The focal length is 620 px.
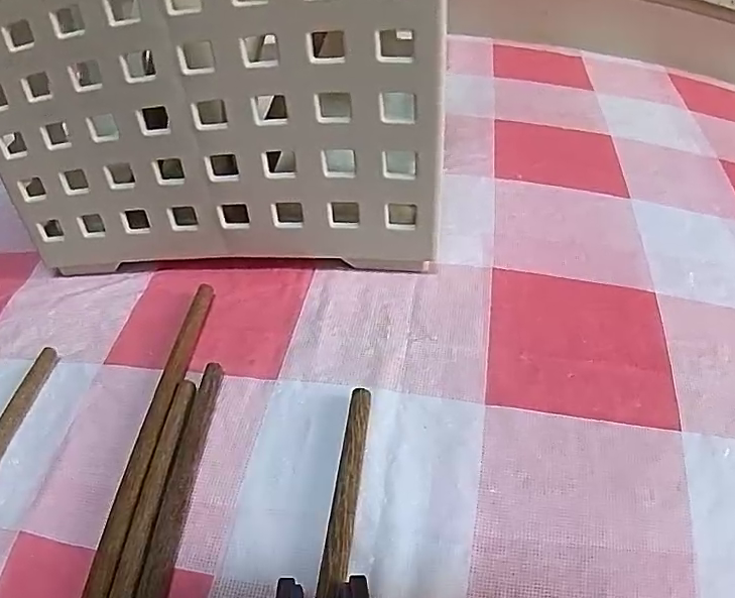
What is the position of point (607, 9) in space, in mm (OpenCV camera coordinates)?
(151, -191, 346)

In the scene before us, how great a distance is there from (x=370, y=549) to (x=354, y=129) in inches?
4.27

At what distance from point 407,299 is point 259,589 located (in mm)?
100

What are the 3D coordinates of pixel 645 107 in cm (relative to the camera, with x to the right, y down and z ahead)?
(15.1, -11.2, 31.0)

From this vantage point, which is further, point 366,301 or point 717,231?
point 717,231

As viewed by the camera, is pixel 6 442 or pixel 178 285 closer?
pixel 6 442

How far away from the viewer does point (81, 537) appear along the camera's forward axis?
13.4 cm

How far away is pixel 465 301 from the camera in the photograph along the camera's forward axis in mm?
192

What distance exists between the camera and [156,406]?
0.163 metres

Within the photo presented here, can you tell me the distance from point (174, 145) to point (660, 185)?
0.195m

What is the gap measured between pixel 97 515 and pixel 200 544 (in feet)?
0.098

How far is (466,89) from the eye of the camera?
0.315 metres

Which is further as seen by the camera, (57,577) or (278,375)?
(278,375)

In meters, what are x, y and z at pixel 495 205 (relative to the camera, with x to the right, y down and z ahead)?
(0.048, -0.037, 0.231)

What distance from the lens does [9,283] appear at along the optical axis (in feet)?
0.707

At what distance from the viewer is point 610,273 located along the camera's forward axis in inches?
7.92

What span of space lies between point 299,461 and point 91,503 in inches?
2.19

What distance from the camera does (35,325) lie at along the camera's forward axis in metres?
0.195

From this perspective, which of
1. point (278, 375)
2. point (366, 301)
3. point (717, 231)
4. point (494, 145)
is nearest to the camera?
point (278, 375)

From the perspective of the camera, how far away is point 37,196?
0.189 m

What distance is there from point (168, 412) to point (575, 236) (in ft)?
0.493

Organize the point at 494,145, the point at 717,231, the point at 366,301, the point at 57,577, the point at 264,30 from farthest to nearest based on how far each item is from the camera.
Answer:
1. the point at 494,145
2. the point at 717,231
3. the point at 366,301
4. the point at 264,30
5. the point at 57,577

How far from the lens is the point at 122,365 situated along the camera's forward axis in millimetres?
177
